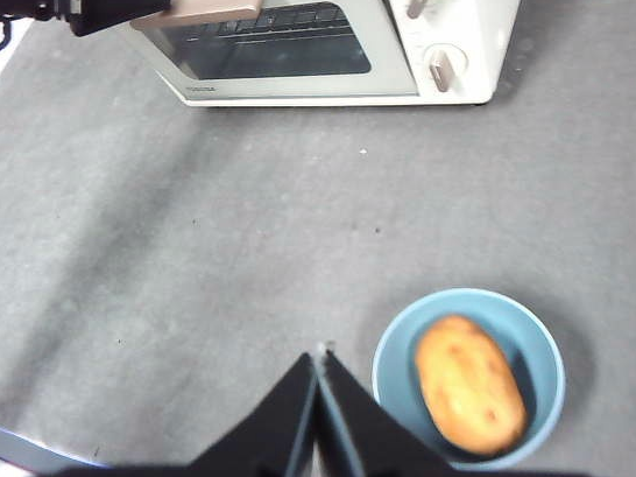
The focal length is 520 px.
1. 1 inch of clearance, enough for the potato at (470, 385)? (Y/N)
N
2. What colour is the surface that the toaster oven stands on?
The surface is grey.
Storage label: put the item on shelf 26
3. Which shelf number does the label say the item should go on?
The label says the item should go on shelf 26.
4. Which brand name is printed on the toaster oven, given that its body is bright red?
Toshiba, but the body is white, not red.
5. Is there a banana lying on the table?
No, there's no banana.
